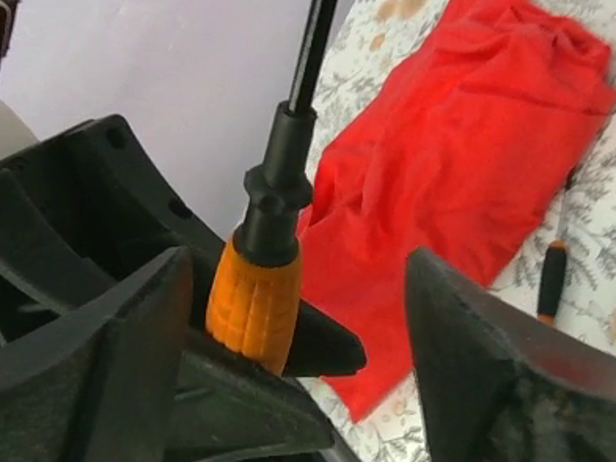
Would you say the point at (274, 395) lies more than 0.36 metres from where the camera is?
no
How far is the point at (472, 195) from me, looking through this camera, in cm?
The depth is 41.9 centimetres.
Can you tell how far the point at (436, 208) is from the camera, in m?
The point at (436, 208) sits about 0.442 metres away.
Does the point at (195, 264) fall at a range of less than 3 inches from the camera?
no
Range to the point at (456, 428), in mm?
It's roughly 104 millimetres from the lens.
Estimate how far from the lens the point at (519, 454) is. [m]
0.074 metres or so.
